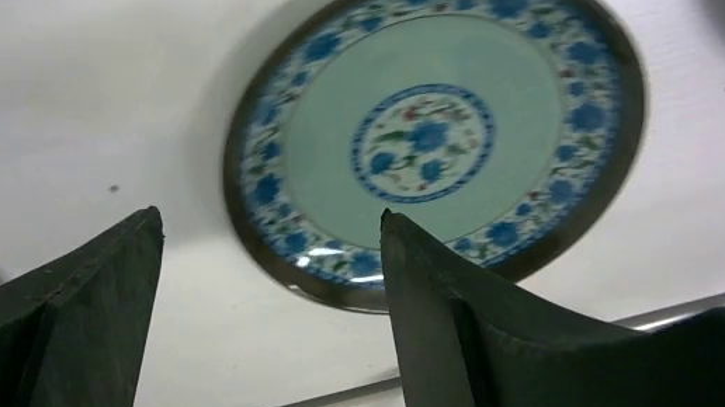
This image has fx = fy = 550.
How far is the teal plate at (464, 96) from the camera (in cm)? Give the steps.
Actual span: about 15.5 cm
Opposite edges: (223, 182), (643, 82)
Apparent span = sqrt((643 - 223)^2 + (182 - 82)^2) = 432 px
Depth = focal length * actual span / apparent span = 550 * 15.5 / 432 = 19.7 cm
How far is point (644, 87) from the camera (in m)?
0.196
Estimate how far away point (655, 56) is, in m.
0.195
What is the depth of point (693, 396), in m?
0.040
